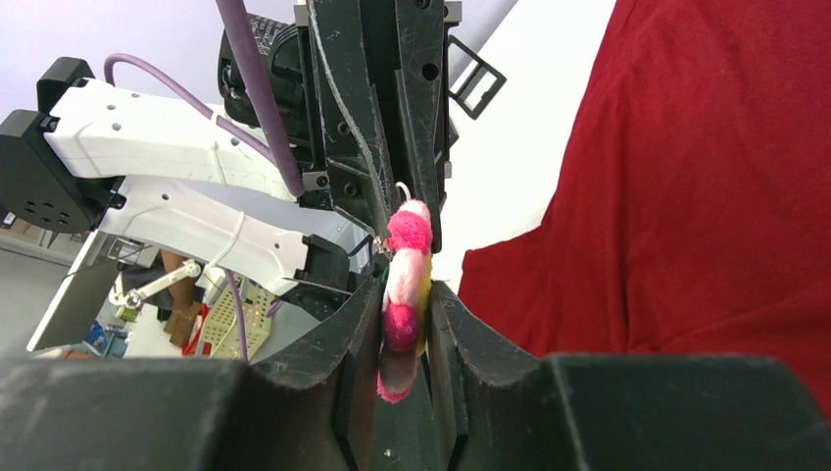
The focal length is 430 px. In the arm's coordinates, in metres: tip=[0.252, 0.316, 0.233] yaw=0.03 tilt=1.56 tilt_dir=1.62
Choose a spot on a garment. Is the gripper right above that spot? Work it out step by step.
Garment: at (670, 262)
Spot straight below the gripper: (685, 406)
Error right in the picture ≈ 0.027 m (measured in the arm's xy plane; from this camera angle, the point appears left of the landing spot)
Error up in the picture ≈ 0.092 m
Picture right, in the arm's axes = (cos(yaw), sin(yaw)) = (cos(0.03), sin(0.03)) = (1.000, 0.030)
Picture up, in the arm's axes = (-sin(yaw), cos(yaw)) = (-0.030, 1.000)
Move = error right * picture right + error up * picture up = 0.027 * (1.000, 0.030) + 0.092 * (-0.030, 1.000) = (0.024, 0.093) m
Target = tip + move = (0.252, 0.316) + (0.024, 0.093) = (0.276, 0.409) m
Length of the move = sqrt(0.024^2 + 0.093^2) = 0.096 m
Lined up (within 0.02 m)? 0.096 >= 0.02, so no
